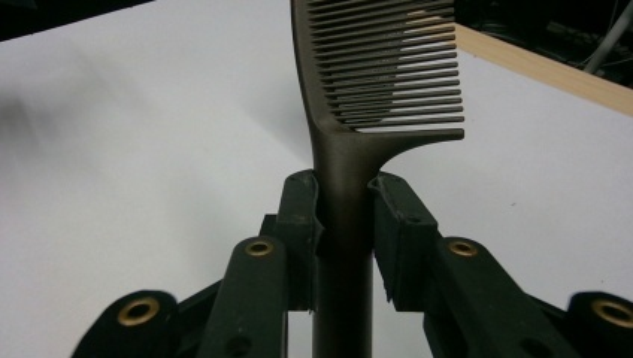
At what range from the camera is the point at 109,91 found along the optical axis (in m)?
0.335

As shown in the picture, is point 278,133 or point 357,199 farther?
point 278,133

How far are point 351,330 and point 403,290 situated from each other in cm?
2.5

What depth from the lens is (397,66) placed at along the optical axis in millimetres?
92

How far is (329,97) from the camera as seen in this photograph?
0.311ft

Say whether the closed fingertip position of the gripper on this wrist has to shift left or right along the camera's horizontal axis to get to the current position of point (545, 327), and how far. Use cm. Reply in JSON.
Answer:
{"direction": "right", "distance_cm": 2.6}

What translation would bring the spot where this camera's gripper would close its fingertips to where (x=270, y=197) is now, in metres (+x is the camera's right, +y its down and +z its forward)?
(-0.042, 0.008, 0.128)

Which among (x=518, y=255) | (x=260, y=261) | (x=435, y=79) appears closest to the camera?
(x=260, y=261)

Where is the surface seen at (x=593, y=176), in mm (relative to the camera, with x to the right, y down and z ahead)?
(210, -1, 244)

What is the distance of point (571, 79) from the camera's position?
1.183ft

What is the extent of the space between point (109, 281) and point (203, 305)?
17.6 centimetres

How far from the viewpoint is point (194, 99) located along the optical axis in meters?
0.323

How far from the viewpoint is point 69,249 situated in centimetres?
21.5

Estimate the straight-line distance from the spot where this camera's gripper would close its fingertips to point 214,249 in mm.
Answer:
133

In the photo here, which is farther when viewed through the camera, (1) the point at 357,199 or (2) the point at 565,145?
(2) the point at 565,145

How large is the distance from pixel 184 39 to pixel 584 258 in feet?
1.475

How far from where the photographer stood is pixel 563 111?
0.956ft

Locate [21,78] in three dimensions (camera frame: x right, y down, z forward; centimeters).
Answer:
(-32.1, -11.0, 35.2)

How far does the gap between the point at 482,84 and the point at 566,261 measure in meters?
0.191

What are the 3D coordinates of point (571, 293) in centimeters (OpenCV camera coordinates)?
(14.9, 6.7, 18.8)

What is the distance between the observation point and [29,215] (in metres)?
0.235

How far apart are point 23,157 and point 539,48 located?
6.370 ft

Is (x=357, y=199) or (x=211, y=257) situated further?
(x=211, y=257)

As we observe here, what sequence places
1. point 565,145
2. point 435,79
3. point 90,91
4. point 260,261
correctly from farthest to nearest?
point 90,91 > point 565,145 > point 435,79 > point 260,261

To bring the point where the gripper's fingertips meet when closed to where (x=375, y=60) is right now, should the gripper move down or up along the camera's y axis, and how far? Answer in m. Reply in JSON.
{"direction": "up", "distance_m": 0.040}

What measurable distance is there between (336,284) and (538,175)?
0.749 feet

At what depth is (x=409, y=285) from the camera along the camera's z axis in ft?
0.242
